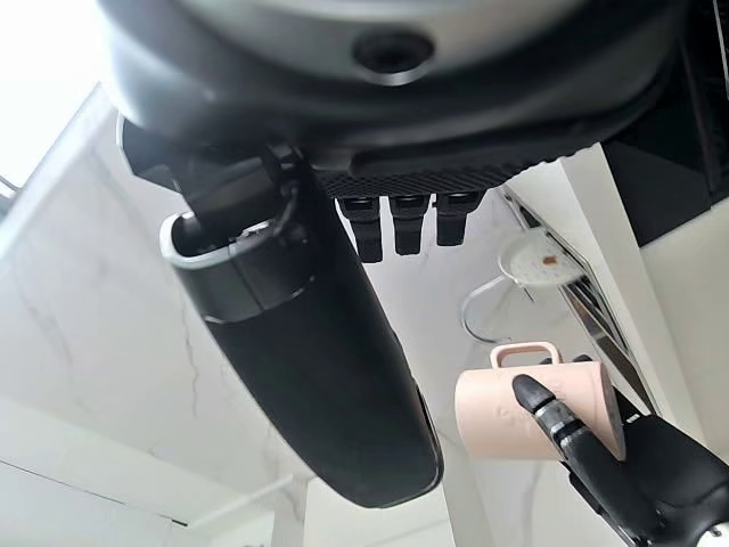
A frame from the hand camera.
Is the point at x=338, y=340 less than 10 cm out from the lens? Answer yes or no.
yes
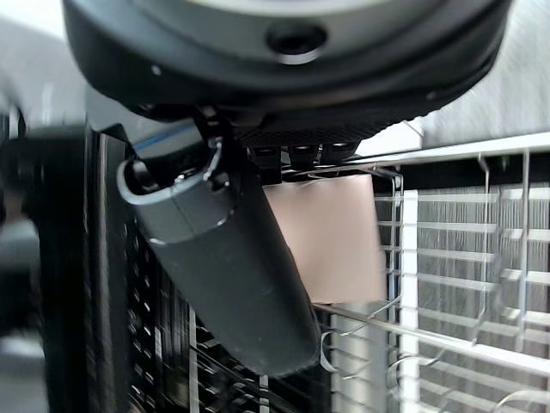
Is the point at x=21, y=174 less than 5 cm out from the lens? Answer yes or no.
no
